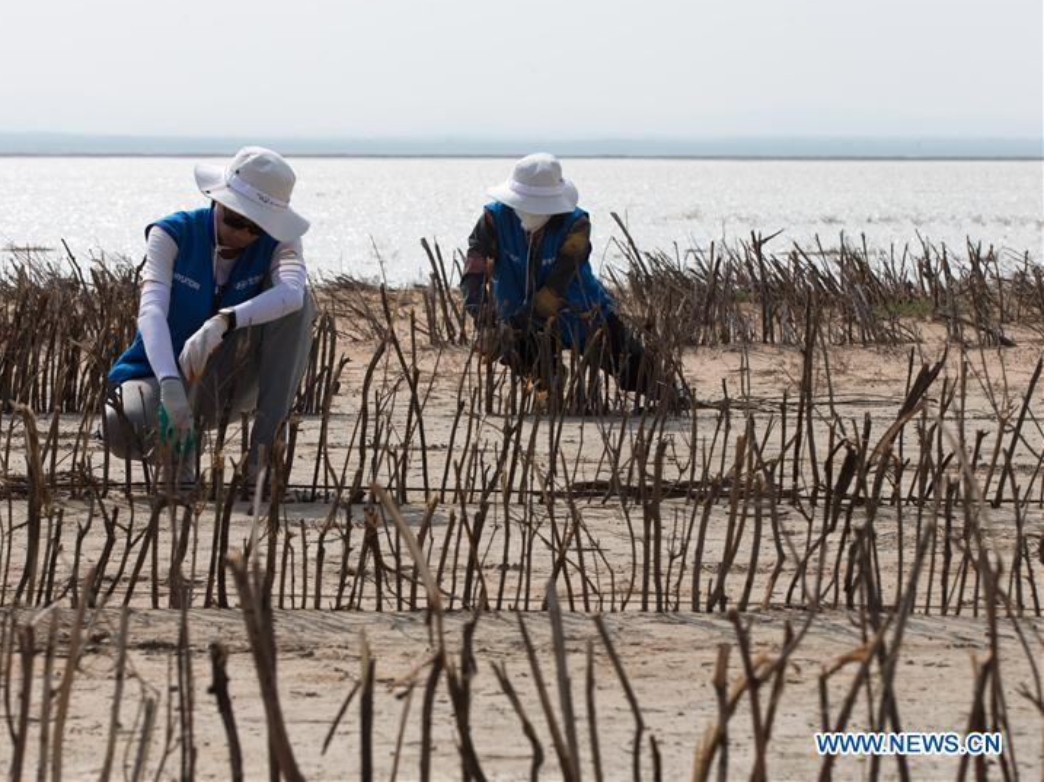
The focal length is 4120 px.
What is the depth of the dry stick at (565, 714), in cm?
783.8
